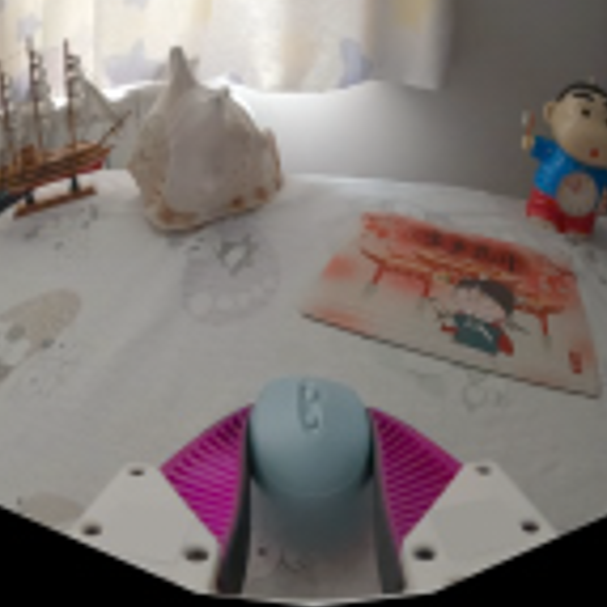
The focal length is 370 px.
[INFO] farther item, the spot at pixel (553, 125) vs the spot at pixel (53, 490): spot at pixel (553, 125)
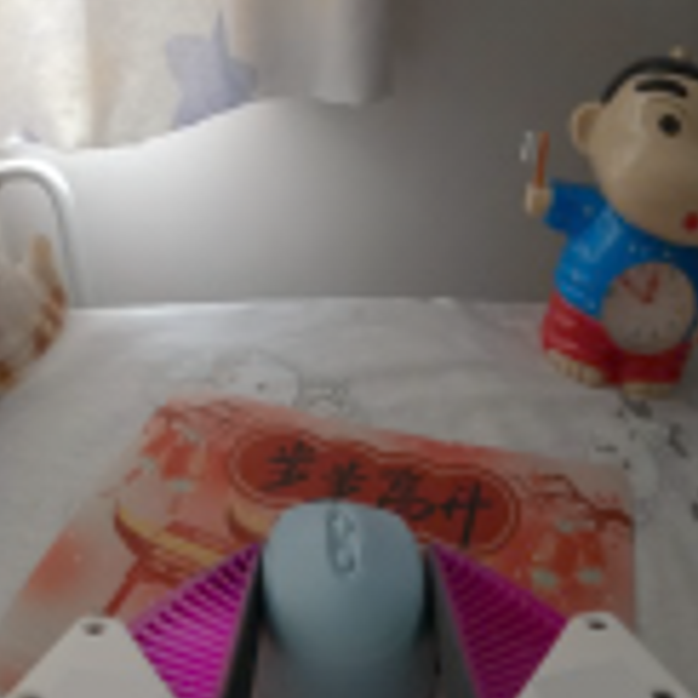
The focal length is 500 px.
[INFO] farther item, the spot at pixel (374, 529) vs the spot at pixel (185, 660): spot at pixel (374, 529)
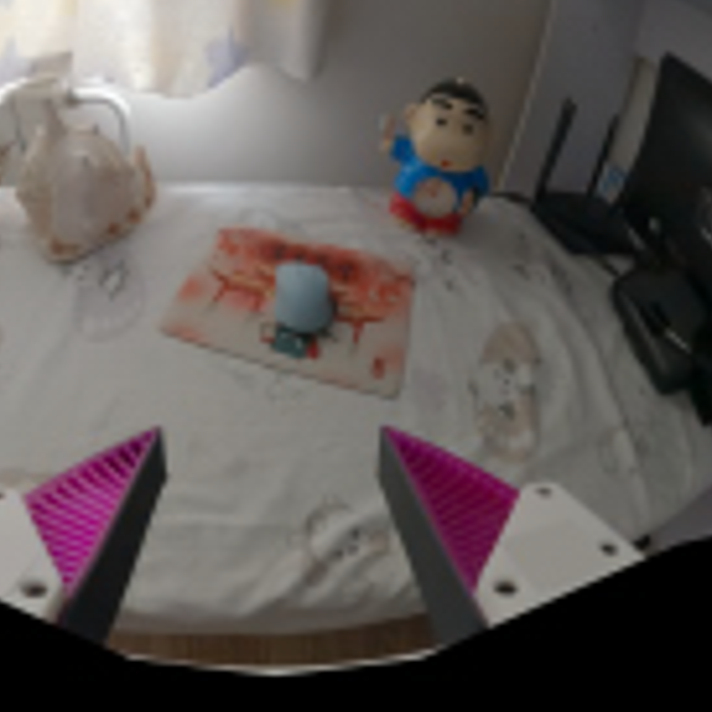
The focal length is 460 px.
[INFO] farther item, the spot at pixel (324, 116) vs the spot at pixel (563, 293): spot at pixel (324, 116)
